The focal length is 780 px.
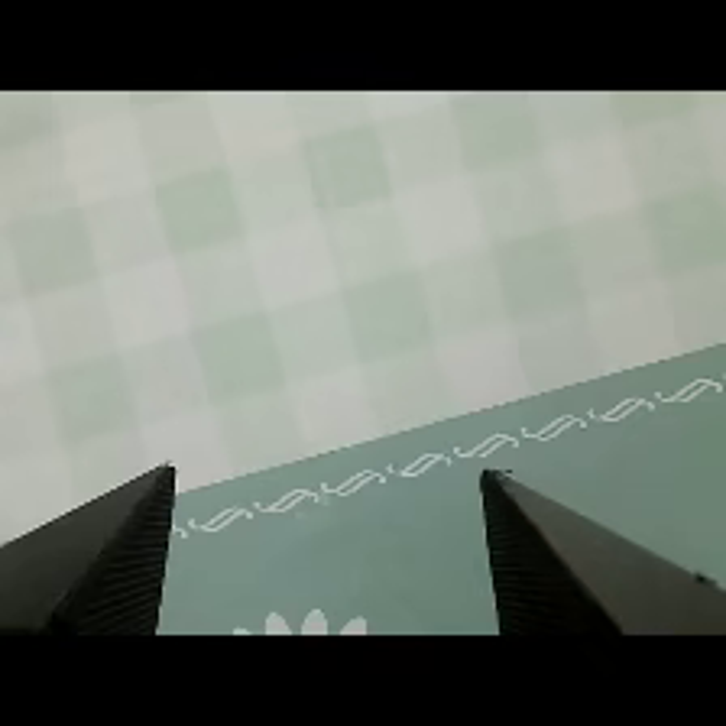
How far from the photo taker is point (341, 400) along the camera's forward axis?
39.2 cm

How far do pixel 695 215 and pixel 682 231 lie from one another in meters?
0.010

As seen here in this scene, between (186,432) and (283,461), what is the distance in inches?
2.03

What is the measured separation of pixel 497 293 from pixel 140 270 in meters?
0.180

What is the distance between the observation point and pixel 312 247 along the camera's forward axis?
0.393 m

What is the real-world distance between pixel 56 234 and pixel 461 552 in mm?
261

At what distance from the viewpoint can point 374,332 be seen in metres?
0.391

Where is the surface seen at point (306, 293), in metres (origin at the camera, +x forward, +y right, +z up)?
(0.393, -0.016, 0.041)

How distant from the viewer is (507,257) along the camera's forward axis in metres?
0.389

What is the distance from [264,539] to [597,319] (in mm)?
201

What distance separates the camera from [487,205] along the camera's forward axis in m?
0.389

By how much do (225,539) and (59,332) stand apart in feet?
0.444

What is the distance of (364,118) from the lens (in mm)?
391

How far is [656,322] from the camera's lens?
38.7 cm

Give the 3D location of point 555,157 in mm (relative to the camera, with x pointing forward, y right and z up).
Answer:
(388, 109, 109)

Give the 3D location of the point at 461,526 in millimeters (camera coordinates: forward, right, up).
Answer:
(390, 62, -76)

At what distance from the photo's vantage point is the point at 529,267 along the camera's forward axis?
0.389 meters

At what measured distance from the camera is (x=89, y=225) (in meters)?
0.397
